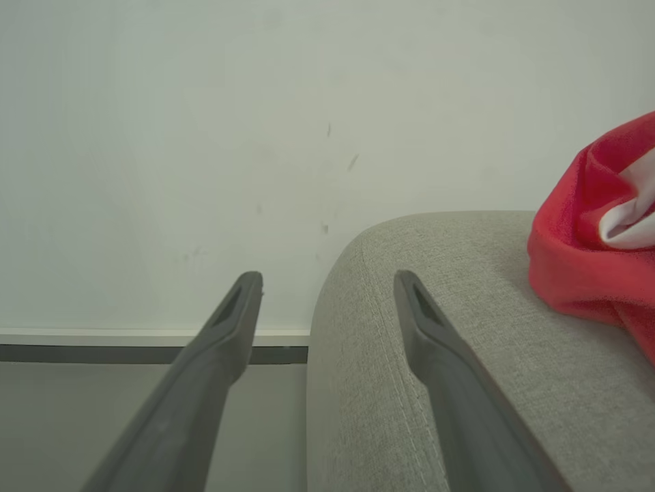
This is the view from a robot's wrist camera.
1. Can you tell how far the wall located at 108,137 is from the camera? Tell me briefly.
393 millimetres from the camera.
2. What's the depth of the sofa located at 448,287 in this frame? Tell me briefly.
184 millimetres or so.
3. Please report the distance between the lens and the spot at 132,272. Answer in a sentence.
It's 465 millimetres away.
